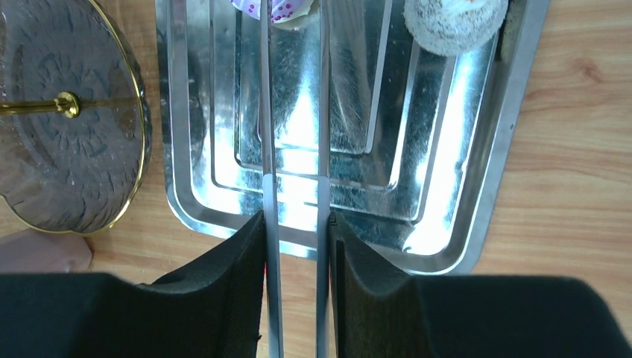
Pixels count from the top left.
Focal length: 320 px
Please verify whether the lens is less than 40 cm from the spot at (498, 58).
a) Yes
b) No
a) Yes
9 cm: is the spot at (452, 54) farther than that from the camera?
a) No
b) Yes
b) Yes
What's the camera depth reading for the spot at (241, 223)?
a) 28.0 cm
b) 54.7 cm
a) 28.0 cm
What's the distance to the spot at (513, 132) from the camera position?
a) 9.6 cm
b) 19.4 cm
b) 19.4 cm
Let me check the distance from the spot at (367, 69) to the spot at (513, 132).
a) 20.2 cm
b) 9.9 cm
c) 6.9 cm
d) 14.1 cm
b) 9.9 cm
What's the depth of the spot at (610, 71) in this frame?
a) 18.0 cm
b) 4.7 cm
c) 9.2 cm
a) 18.0 cm
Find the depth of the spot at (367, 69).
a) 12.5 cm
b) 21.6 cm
b) 21.6 cm
